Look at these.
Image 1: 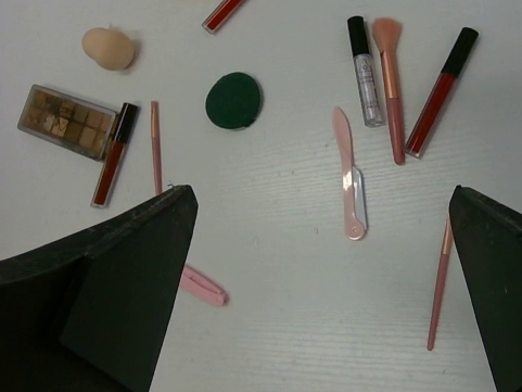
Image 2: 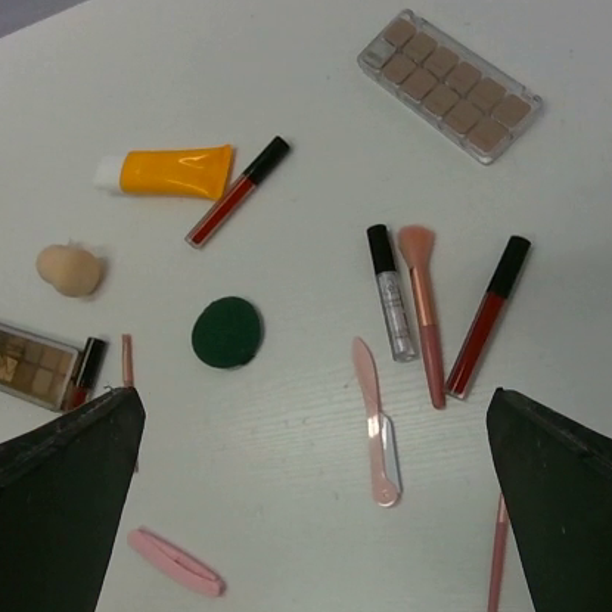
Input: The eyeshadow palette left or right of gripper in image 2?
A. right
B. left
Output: A
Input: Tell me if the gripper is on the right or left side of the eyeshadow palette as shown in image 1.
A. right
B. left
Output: A
